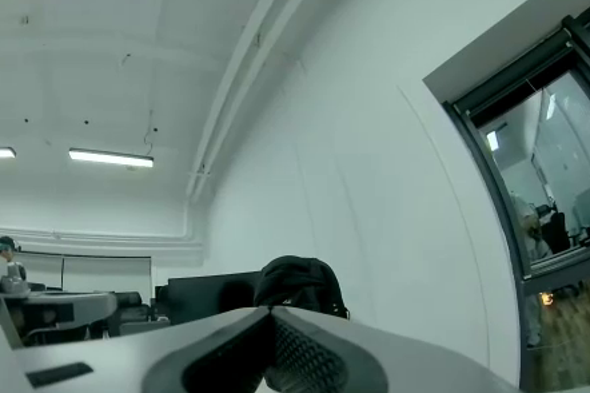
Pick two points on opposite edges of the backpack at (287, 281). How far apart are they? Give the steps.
True size ~ 28.4 cm
Edge pixels: (258, 278), (340, 289)
Apparent size = sqrt((340 - 258)**2 + (289 - 278)**2) = 83 px
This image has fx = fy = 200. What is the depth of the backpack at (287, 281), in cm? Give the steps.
Depth = focal length * true size / apparent size = 200 * 28.4 / 83 = 68.4 cm
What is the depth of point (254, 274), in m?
1.028
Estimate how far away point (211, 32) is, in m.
1.520
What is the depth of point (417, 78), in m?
0.636
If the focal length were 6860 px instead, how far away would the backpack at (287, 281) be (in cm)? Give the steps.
Depth = focal length * true size / apparent size = 6860 * 28.4 / 83 = 2347.3 cm
